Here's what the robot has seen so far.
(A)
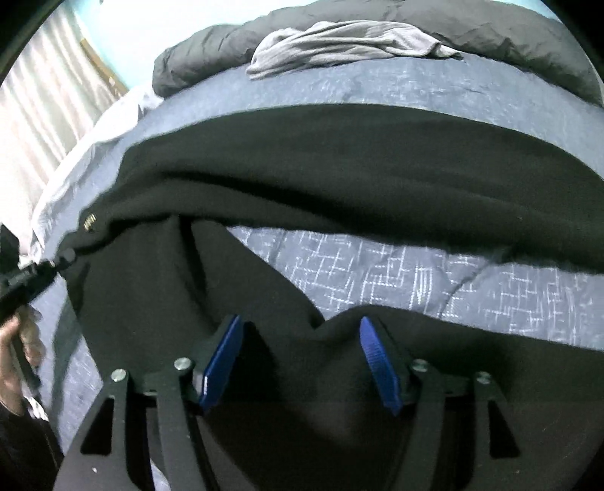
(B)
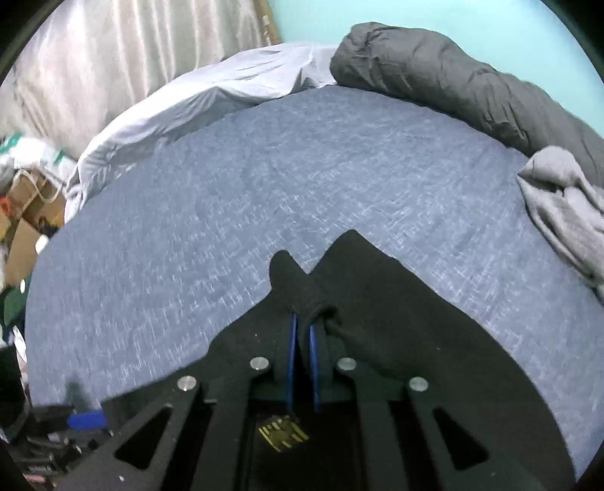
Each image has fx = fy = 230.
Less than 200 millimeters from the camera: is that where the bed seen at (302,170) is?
No
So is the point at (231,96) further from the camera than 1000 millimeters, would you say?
No
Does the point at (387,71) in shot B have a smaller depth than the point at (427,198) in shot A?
No
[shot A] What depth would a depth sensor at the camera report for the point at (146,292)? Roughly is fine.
153 millimeters
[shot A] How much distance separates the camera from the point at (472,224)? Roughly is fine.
106 millimeters
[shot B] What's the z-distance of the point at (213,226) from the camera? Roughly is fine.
271 millimeters
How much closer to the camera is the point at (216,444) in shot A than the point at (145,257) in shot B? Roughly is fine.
168 millimeters
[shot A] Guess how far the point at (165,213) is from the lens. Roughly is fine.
190 millimeters
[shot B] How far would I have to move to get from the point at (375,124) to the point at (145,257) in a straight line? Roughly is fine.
468 millimeters
